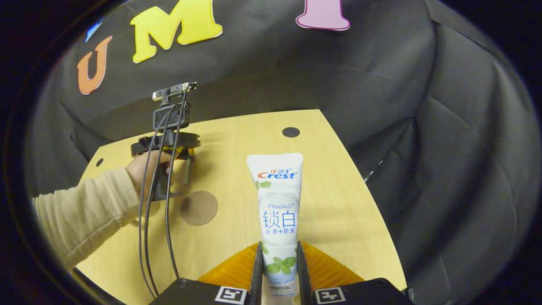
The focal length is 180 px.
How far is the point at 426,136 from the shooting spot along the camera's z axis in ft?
1.399

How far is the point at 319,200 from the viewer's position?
1.106 feet

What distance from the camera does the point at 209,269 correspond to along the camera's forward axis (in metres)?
0.232

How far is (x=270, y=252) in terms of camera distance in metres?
0.109

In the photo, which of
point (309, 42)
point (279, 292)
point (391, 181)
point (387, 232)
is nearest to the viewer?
point (279, 292)

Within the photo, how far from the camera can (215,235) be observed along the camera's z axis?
11.33 inches

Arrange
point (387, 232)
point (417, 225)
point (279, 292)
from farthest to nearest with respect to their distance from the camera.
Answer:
point (417, 225)
point (387, 232)
point (279, 292)

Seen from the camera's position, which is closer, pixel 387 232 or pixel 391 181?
pixel 387 232

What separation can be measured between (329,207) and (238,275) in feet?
0.926

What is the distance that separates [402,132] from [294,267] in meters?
0.698

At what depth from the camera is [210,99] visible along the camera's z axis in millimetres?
554

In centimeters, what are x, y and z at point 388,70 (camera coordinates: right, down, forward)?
(38.1, -32.8, 41.6)

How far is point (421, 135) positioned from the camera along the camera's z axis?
450 millimetres

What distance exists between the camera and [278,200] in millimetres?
123

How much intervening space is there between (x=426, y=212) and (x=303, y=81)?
725 millimetres

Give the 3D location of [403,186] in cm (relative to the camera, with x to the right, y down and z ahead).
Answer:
(57.1, 15.5, 57.5)

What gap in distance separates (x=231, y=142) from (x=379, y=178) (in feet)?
2.380

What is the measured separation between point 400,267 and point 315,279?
30.0 cm

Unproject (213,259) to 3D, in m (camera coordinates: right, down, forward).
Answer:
(-0.111, 0.217, 0.248)

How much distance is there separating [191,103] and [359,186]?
0.606m

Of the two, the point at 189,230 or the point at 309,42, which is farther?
the point at 309,42

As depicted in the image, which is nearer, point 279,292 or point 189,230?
point 279,292

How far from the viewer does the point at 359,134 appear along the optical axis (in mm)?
624
